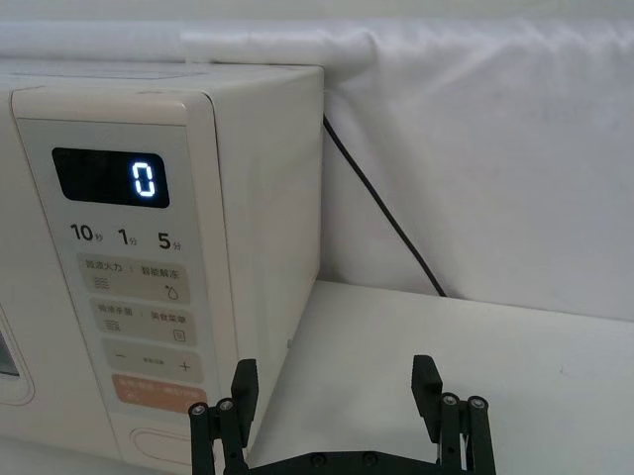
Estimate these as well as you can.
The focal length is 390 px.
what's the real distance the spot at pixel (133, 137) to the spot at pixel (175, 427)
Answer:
Approx. 17.3 cm
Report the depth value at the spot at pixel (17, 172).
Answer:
Approx. 17.6 cm
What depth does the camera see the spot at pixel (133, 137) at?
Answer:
Approx. 15.7 cm
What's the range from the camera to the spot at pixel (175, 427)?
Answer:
Approx. 23.5 cm
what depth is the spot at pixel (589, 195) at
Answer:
Approx. 38.7 cm
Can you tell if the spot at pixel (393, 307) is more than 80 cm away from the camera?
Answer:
Nope
